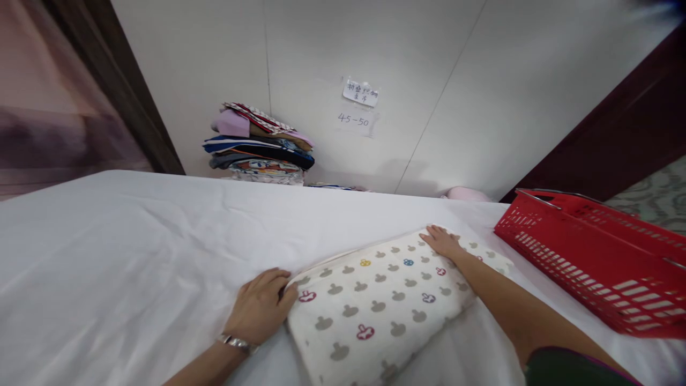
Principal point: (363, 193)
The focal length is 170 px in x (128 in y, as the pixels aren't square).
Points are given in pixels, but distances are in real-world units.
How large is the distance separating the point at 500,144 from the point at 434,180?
2.420ft

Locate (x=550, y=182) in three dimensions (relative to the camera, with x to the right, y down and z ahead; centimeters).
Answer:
(200.4, -15.5, 178.6)

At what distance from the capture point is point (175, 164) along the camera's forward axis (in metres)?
1.262

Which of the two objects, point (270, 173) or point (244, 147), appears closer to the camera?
point (244, 147)

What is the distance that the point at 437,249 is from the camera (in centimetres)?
47.8

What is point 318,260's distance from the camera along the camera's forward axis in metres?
0.401

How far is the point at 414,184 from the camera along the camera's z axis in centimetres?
148.3

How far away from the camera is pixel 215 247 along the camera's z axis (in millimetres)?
380

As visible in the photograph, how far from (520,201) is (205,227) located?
93.0 centimetres

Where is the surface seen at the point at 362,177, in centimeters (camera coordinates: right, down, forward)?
(-0.9, -17.3, 137.2)

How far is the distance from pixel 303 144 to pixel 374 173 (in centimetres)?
67.4

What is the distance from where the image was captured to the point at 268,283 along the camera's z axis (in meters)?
0.287

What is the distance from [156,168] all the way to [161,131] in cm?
35.2

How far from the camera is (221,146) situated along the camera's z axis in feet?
2.438

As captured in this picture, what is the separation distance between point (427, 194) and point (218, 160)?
1.587 m

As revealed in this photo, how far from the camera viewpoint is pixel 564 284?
46.3cm

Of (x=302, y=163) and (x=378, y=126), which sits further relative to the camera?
(x=378, y=126)

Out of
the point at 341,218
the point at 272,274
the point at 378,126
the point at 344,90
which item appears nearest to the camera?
the point at 272,274

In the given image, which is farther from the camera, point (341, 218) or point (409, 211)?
point (409, 211)

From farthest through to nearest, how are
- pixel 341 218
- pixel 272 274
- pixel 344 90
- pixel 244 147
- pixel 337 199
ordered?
pixel 344 90 → pixel 244 147 → pixel 337 199 → pixel 341 218 → pixel 272 274

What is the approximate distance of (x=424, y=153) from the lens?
4.508ft

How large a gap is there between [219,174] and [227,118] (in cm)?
34.1

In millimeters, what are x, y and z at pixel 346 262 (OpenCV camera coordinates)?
(-39, 211, 382)
